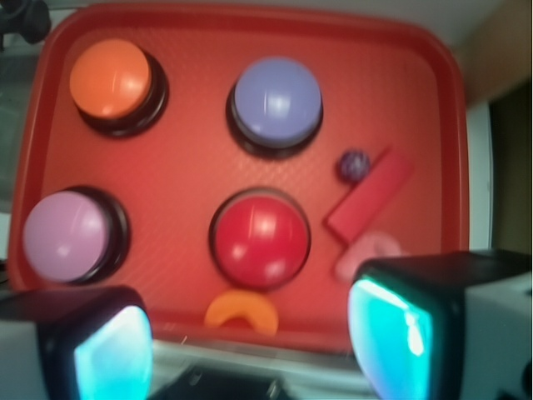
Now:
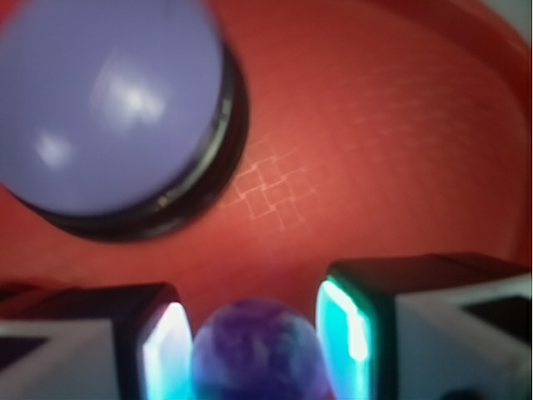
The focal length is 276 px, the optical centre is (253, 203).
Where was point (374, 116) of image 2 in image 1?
[364, 86]
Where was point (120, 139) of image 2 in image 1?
[297, 113]
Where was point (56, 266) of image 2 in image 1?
[264, 178]
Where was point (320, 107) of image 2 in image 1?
[342, 89]
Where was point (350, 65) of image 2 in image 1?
[348, 69]
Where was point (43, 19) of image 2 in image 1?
[256, 83]
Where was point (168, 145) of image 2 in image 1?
[311, 111]
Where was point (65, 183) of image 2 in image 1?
[284, 131]
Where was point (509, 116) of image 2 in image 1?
[420, 67]
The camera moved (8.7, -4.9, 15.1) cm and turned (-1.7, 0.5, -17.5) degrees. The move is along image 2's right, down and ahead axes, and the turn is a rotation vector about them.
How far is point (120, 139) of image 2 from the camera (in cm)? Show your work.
In image 1: (297, 113)
Lens distortion: small
Without the rotation = (297, 113) rotated by (1.7, -0.5, 17.5) degrees = (321, 121)
Disparity in x = 321 - 120 = 201 px
Pixels from centre = 321 - 253 = 68 px
Depth = (focal length * move right - pixels from centre * move ahead) / disparity = (276 * 8.7 - 68 * 15.1) / 201 = (2401.2 - 1026.8) / 201 = 1374.4 / 201 = 6.8 cm
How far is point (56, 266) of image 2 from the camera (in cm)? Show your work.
In image 1: (264, 178)
Lens distortion: too large to triangulate
Estimated depth: about 9.6 cm
